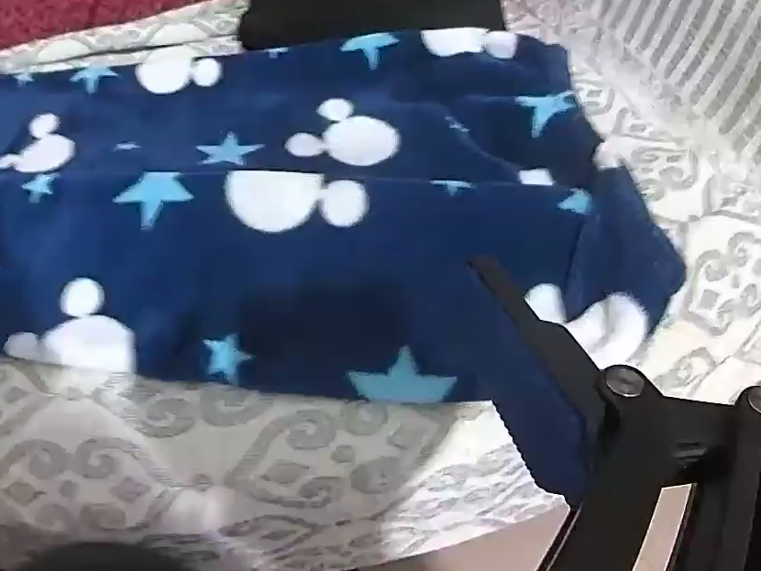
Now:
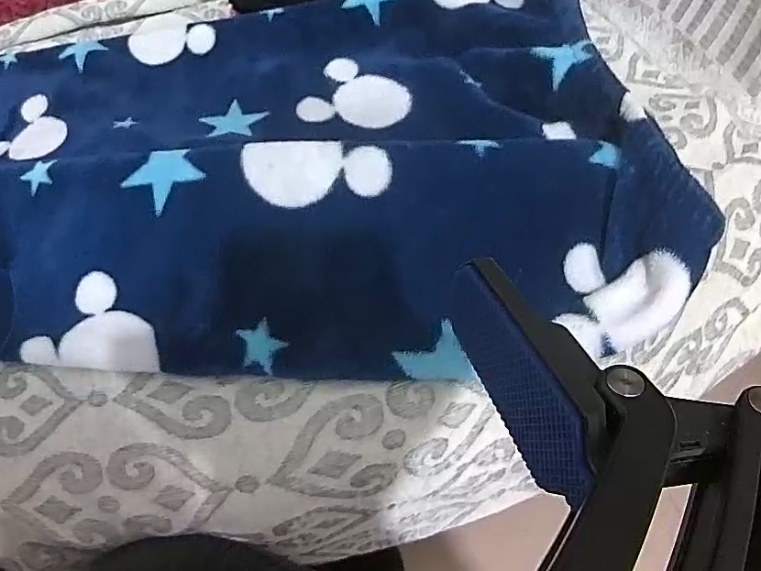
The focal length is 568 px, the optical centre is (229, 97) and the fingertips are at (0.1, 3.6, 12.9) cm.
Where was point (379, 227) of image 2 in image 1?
[350, 255]
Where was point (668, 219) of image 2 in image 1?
[629, 265]
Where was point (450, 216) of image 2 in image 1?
[419, 249]
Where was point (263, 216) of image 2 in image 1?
[242, 238]
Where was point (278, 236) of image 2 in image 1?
[254, 257]
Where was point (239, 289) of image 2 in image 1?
[214, 303]
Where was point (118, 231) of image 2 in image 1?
[107, 242]
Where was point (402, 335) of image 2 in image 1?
[361, 357]
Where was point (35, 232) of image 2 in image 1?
[30, 237]
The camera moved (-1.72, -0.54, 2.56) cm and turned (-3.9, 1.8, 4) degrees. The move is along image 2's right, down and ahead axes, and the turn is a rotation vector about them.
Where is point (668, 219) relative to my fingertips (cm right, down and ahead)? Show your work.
Match in image 1: (629, 265)
Lens distortion: too large to triangulate
Depth by eye ≈ 23.4 cm
Right of the camera ≈ 23.9 cm
Down from the camera ≈ 6.6 cm
Offset = (right, down, depth) - fingertips = (23.9, 6.6, 23.4) - (0.1, 3.6, 12.9) = (23.8, 3.0, 10.5) cm
Between the fingers? no
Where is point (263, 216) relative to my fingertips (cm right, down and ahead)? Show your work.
Match in image 1: (242, 238)
Lens distortion: small
Corrected for the turn = (242, 238) rotated by (3.9, -1.8, -4) degrees = (232, 197)
Shift in x = 232 - 263 = -31 px
Pixels from centre = 232 - 229 = 3 px
Depth = (focal length * move right - pixels from centre * move ahead) / shift = (568 * (-1.72) - 3 * 2.56) / (-31) = (-976.96 - 7.68) / (-31) = -984.64 / (-31) = 31.8 cm
Right of the camera ≈ 2.0 cm
Down from the camera ≈ 6.8 cm
Offset = (right, down, depth) - fingertips = (2.0, 6.8, 31.8) - (0.1, 3.6, 12.9) = (1.9, 3.2, 18.9) cm
Between the fingers? no
